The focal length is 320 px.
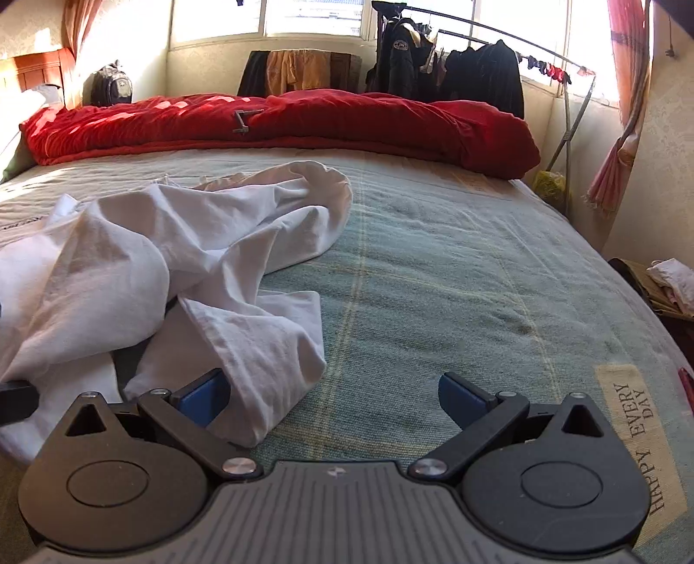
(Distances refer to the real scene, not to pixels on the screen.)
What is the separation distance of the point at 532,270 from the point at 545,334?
4.79 inches

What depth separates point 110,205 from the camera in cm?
17.3

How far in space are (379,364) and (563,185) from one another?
231.1 centimetres

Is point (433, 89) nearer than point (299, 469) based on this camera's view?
No

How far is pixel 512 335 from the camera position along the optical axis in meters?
0.230

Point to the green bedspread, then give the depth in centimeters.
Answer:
(456, 269), 29.8 centimeters

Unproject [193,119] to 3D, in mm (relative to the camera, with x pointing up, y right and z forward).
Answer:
(471, -374, 699)

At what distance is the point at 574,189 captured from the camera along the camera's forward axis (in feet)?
5.453

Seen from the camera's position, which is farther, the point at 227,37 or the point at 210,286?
the point at 227,37

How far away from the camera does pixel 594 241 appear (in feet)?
4.792

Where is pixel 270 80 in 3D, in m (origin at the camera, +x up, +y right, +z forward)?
(1.236, -0.374, 1.513)

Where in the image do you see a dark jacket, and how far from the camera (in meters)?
(399, 57), 1.158 meters

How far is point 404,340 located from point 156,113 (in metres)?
0.941

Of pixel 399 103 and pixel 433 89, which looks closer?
pixel 399 103

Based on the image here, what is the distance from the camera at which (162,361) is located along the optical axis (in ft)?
0.507

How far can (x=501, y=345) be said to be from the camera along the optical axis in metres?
0.220

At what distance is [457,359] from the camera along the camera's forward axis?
204 millimetres

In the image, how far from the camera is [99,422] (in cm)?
6.8

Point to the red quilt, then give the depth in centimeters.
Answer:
(282, 122), 68.8 centimeters

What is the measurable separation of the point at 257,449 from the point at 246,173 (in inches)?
14.22
